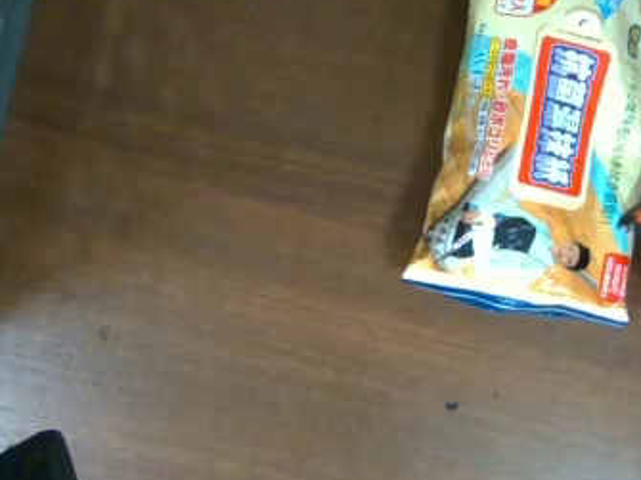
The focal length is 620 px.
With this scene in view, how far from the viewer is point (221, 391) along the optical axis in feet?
1.272

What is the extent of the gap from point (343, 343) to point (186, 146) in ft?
0.503

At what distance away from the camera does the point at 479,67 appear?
343 millimetres

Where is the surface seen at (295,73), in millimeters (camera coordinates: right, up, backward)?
(-14, 101, -383)

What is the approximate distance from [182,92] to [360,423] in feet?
0.753

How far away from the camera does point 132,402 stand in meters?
0.392

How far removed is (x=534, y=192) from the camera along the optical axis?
1.103ft

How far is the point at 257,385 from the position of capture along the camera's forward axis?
1.266 feet

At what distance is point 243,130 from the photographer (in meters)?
0.386

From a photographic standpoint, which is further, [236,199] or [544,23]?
[236,199]

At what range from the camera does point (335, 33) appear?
381 millimetres

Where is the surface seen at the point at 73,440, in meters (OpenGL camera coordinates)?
(-0.149, -0.123, -0.395)

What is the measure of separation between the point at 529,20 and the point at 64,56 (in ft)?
0.909

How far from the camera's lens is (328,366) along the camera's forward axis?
0.382 m

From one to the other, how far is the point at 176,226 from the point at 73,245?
0.064 meters

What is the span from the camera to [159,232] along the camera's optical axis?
0.390m

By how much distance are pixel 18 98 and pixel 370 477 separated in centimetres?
31.6

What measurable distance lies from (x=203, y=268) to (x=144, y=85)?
0.117 m

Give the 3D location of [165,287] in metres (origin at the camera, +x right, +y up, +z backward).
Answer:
(-0.093, -0.029, -0.390)

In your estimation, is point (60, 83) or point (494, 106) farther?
point (60, 83)

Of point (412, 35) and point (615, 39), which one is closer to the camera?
point (615, 39)
